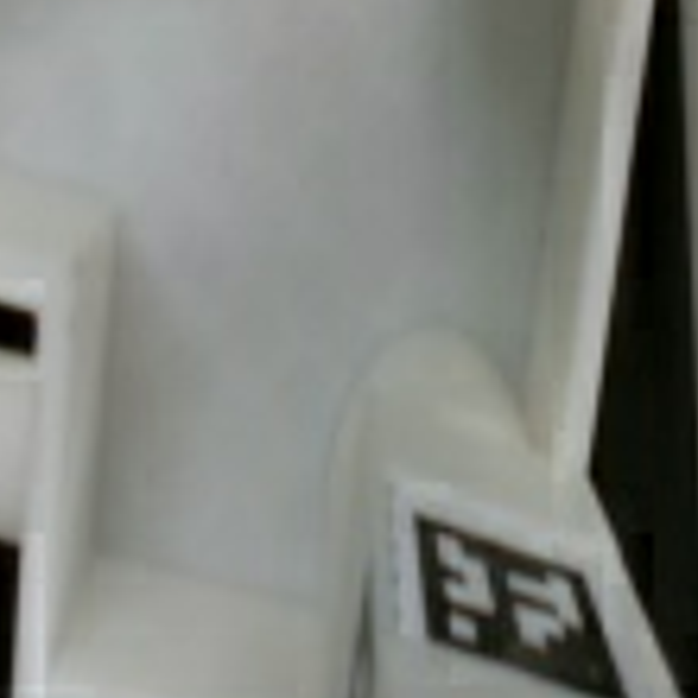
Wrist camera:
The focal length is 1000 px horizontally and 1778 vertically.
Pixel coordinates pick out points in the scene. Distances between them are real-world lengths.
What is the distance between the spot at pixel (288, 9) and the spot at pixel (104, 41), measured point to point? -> 26 mm
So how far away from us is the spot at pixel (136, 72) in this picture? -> 148 mm
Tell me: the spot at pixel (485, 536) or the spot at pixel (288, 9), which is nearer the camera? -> the spot at pixel (485, 536)
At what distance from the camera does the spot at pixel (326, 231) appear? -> 152 mm
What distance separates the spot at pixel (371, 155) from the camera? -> 150 mm
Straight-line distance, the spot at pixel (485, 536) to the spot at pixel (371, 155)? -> 53 mm
